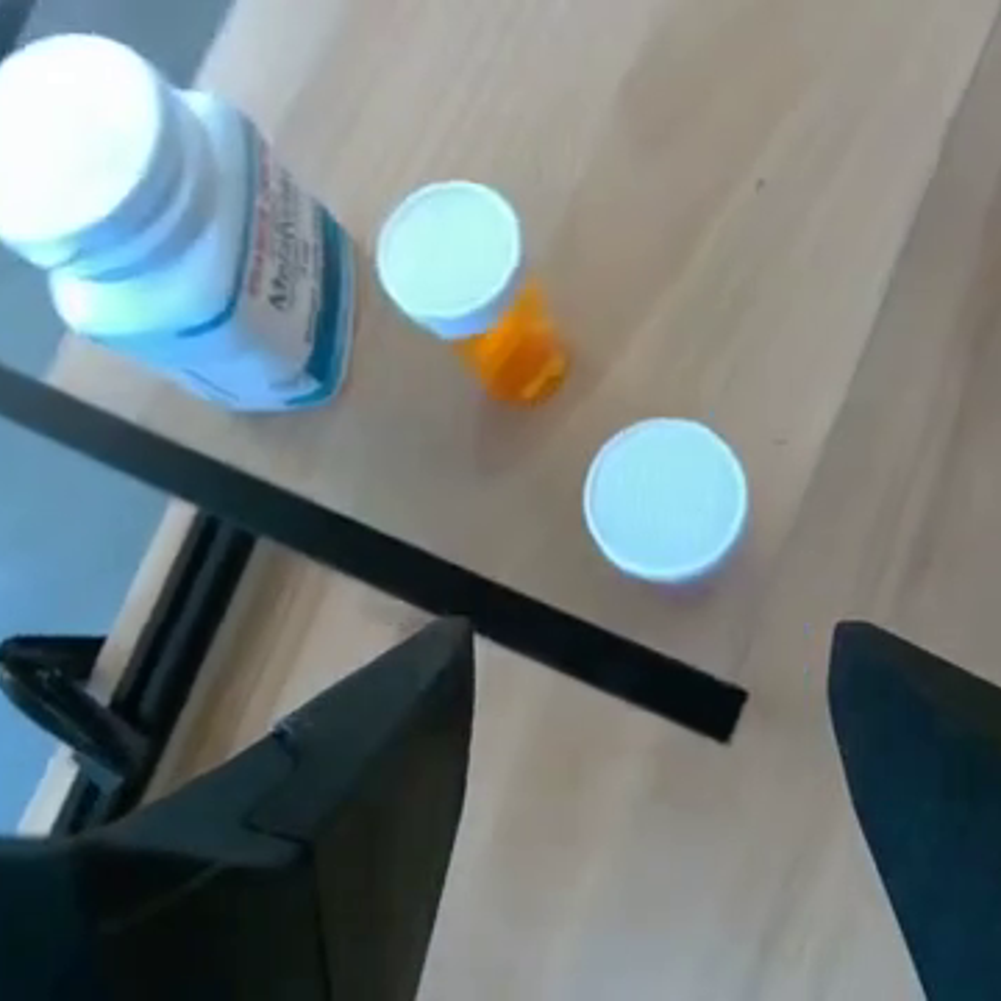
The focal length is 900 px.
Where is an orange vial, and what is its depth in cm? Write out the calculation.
Location: (454, 279)
Endpoints: (412, 319), (527, 277)
Size in the image = sqrt((527 - 412)^2 + (319 - 277)^2) = 122 px
Real size: about 2.1 cm
Distance from the camera = focal length * real size / size in the image = 900 * 2.1 / 122 = 15.5 cm
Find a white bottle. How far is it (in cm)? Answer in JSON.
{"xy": [120, 179], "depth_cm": 14.7}
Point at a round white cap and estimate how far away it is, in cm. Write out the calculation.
Location: (665, 499)
Endpoints: (665, 418), (665, 582)
Size in the image = 582 - 418 = 164 px
Real size: about 2.7 cm
Distance from the camera = focal length * real size / size in the image = 900 * 2.7 / 164 = 14.8 cm
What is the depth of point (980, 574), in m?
0.337
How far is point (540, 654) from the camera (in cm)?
17.4
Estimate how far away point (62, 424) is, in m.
0.197
